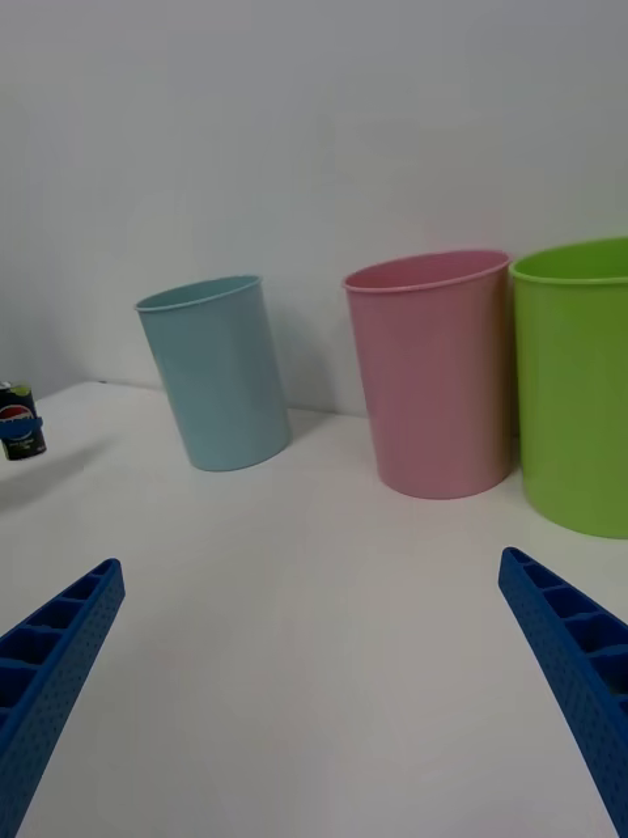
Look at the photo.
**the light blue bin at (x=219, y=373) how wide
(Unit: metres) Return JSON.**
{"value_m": 0.140}

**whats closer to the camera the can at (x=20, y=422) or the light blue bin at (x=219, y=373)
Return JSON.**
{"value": "light blue bin"}

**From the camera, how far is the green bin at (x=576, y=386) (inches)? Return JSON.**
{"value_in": 14.6}

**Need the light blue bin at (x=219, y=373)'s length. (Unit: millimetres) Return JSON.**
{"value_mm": 261}

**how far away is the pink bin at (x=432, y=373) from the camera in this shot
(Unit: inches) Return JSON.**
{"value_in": 17.6}

